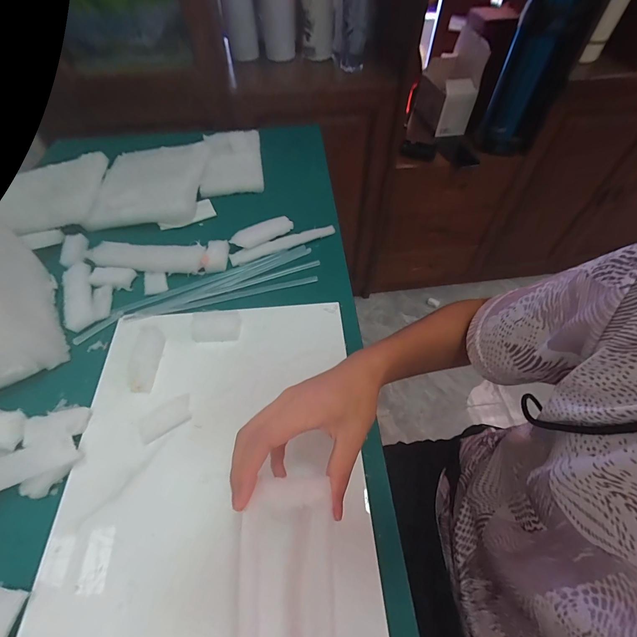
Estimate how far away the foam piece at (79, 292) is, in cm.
47.0
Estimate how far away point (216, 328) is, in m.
0.432
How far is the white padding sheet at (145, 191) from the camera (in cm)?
59.5
